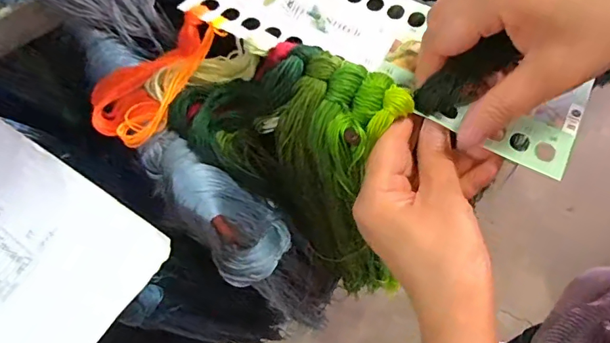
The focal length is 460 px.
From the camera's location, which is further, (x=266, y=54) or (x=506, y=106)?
(x=266, y=54)

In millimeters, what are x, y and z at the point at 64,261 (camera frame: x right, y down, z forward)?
(-138, 53, 287)

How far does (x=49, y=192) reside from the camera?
313 millimetres

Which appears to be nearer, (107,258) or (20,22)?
(107,258)

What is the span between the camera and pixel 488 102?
9.64 inches

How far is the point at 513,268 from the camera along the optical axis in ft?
4.091

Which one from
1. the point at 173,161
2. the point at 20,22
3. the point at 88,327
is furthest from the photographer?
the point at 20,22

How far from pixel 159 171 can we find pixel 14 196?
0.282ft

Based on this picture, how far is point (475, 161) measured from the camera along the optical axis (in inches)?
11.05

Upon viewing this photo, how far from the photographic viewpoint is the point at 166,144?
12.83 inches

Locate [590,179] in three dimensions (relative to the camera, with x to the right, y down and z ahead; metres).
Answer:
(0.877, 0.024, 1.323)

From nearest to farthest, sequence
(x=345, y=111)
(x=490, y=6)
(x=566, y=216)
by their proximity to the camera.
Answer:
(x=490, y=6) → (x=345, y=111) → (x=566, y=216)

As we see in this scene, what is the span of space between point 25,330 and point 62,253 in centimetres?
4.5

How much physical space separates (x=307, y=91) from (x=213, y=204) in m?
0.089

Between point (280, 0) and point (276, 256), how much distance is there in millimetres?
190

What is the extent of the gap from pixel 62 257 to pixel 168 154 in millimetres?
88

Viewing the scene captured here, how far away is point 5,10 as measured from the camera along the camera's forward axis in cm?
35.0

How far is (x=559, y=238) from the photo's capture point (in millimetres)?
1276

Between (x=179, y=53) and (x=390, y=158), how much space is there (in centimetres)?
16.5

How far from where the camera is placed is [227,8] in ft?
1.071

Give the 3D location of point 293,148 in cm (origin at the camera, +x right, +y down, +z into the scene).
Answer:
(-0.6, -1.5, 31.5)

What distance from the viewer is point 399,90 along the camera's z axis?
0.279 meters

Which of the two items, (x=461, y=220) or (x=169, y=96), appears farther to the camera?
(x=169, y=96)
